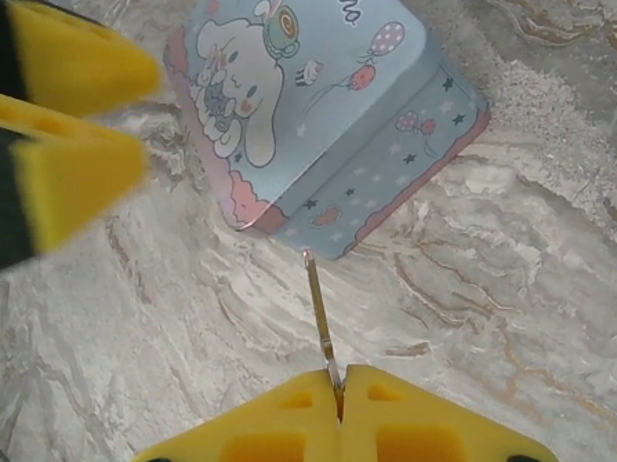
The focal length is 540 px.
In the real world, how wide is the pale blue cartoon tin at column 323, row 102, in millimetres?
I'd estimate 126 mm.

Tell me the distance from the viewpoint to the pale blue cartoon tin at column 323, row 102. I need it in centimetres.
Estimated at 24.3 cm.

